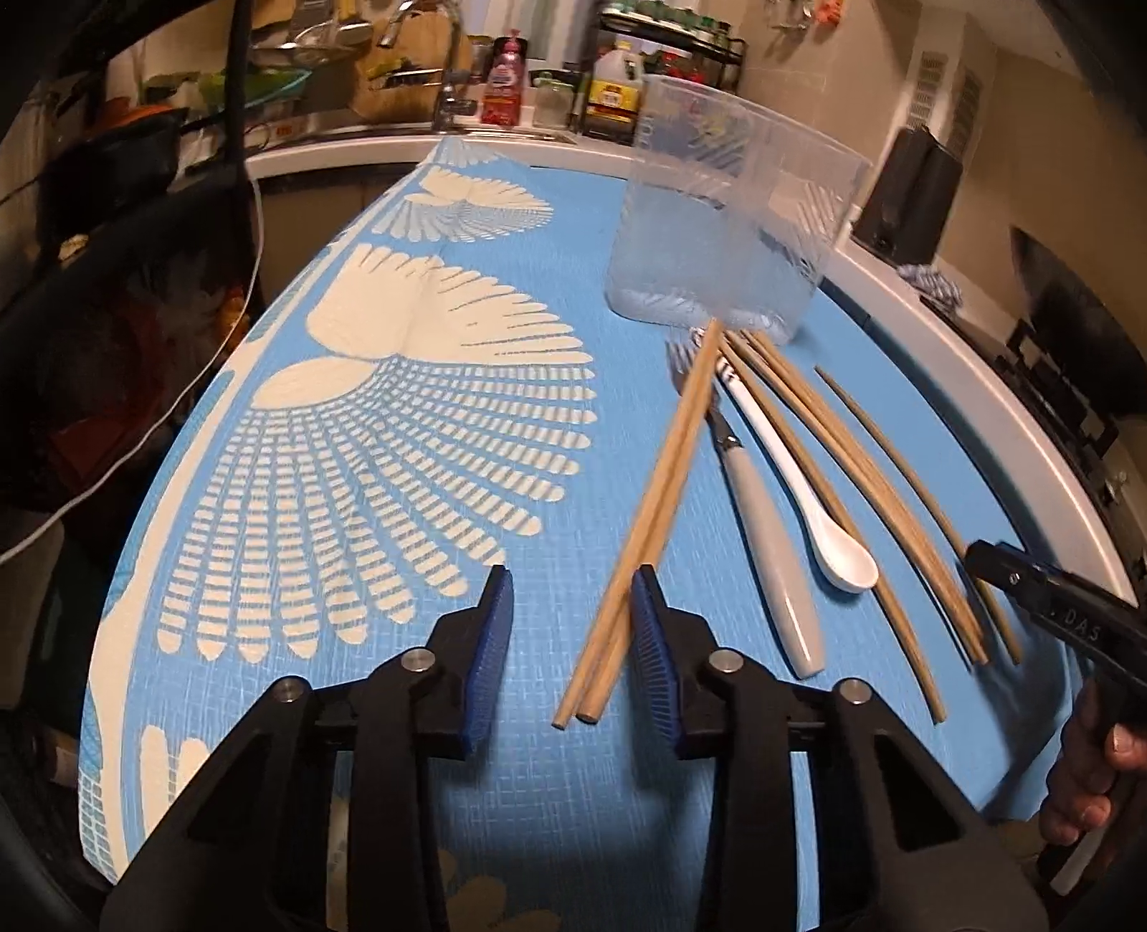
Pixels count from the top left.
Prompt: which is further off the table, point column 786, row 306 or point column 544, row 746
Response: point column 786, row 306

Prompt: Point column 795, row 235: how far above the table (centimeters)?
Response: ~8.6 cm

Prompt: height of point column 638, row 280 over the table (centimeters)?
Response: ~2.4 cm

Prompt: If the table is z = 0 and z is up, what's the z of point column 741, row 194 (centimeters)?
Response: ~9.7 cm

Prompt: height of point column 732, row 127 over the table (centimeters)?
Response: ~13.5 cm

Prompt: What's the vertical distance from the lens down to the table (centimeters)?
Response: ~12.2 cm

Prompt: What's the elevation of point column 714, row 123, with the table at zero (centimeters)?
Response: ~13.4 cm

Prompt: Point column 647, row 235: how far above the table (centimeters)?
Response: ~5.4 cm

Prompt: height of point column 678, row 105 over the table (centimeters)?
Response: ~13.7 cm

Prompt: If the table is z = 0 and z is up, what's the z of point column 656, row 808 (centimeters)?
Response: ~0.0 cm

